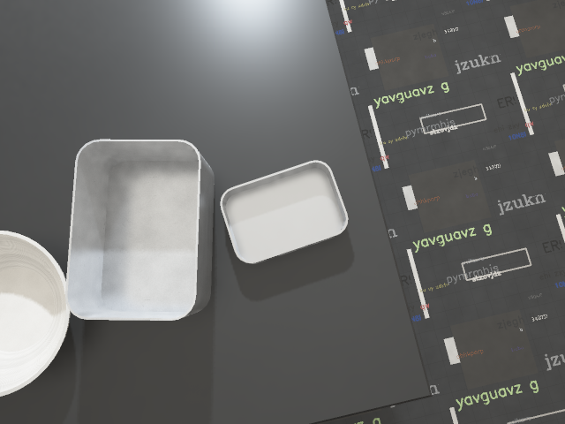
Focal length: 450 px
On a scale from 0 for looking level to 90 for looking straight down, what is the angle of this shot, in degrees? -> 82
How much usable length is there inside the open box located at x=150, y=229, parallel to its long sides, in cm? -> 12.9
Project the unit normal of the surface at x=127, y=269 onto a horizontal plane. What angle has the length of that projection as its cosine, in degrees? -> 90
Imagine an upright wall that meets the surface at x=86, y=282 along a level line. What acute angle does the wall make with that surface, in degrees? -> 0
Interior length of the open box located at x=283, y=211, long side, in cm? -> 9.2
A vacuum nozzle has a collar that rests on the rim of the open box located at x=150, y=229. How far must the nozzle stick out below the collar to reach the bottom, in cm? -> 5.7
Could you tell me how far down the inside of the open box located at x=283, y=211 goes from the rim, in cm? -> 1.9
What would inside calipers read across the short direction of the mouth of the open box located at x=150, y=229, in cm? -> 9.1
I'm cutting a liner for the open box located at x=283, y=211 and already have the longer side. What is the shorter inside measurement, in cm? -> 6.1
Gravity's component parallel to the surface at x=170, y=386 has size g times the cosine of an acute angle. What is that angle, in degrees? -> 90
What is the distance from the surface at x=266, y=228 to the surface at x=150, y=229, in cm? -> 9.9
